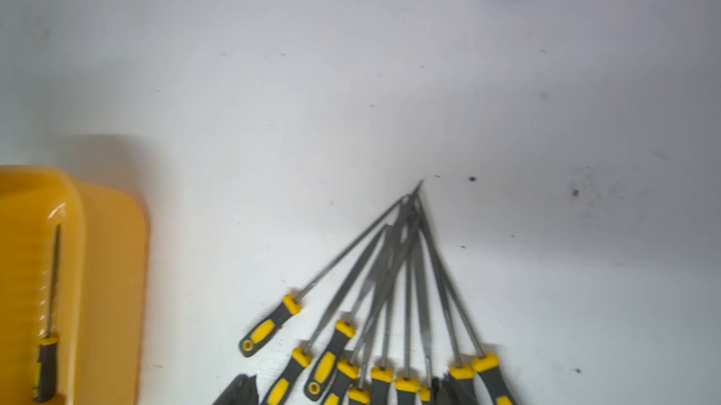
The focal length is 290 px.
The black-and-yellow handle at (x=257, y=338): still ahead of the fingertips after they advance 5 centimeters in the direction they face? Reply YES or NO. YES
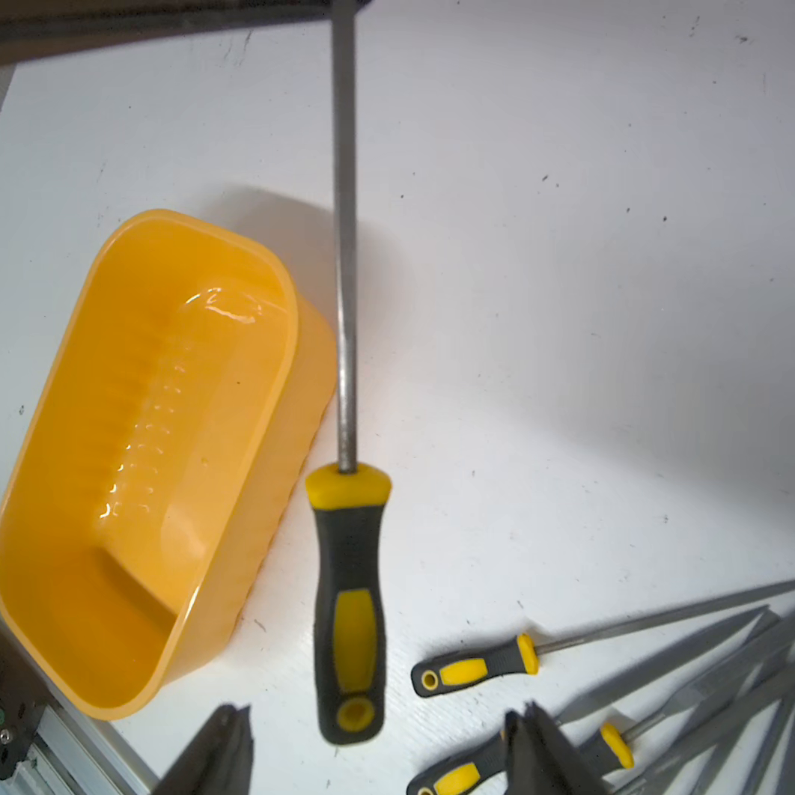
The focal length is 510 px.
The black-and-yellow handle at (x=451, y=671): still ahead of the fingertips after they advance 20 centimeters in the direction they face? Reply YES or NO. NO
